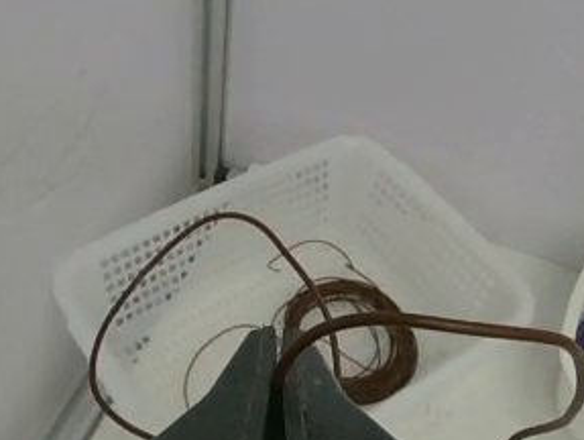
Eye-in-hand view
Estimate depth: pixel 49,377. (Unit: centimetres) 70 centimetres
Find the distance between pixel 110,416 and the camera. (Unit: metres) 0.68 metres
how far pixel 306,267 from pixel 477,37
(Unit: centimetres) 27 centimetres
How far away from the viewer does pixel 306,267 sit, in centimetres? 80 centimetres
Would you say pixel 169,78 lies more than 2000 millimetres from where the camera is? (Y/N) N
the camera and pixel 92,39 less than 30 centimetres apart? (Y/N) N
